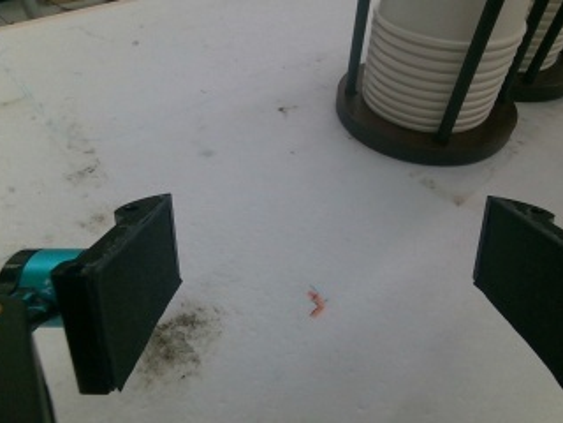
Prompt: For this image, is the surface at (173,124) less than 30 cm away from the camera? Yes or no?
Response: Yes

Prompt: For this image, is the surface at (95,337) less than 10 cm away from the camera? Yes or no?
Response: Yes

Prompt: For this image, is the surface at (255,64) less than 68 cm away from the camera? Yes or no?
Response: Yes

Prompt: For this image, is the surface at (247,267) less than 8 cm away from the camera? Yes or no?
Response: No

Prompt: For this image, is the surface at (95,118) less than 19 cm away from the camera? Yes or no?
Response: No

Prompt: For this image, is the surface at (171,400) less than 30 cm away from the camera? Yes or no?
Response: Yes

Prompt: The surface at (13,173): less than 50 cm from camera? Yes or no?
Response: Yes

